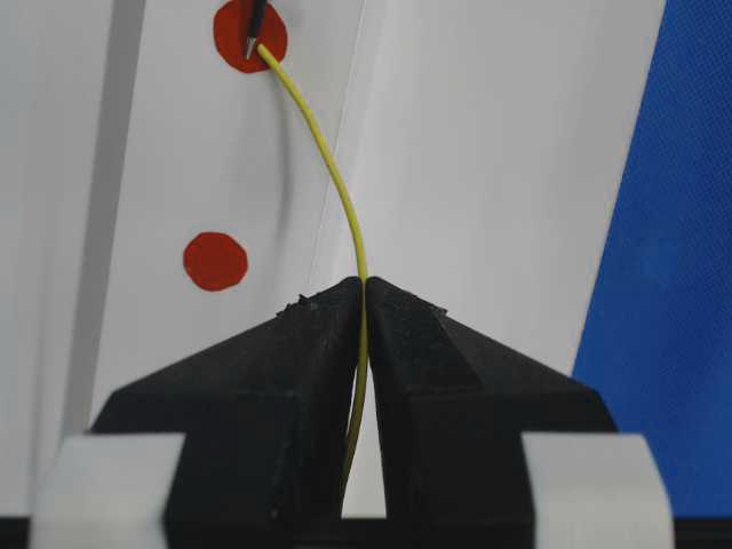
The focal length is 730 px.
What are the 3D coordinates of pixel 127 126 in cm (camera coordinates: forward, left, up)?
(19.2, 6.0, 3.8)

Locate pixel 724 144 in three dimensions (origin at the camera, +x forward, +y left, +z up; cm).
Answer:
(21.6, -11.1, 3.7)

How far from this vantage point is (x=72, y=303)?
0.686 feet

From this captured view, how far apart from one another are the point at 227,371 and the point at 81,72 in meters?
0.140

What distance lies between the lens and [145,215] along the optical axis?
19.4cm

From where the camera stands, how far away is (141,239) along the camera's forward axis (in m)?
0.195

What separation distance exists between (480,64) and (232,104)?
71 millimetres

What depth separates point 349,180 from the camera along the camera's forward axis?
0.691 ft

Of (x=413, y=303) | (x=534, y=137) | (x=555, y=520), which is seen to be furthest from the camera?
(x=534, y=137)

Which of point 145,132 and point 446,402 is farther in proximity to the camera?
point 145,132

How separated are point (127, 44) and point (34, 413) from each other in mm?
112

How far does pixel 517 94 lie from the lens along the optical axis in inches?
8.24

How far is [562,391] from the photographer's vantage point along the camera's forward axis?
7.8 cm

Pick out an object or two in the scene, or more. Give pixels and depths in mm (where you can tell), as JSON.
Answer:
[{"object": "soldering iron", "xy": [255, 29], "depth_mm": 178}, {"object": "solder", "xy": [343, 200]}]

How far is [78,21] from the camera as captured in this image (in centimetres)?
19.3

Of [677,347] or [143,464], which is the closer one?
[143,464]

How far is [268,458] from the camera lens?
0.221 feet

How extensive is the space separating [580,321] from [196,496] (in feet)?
0.616
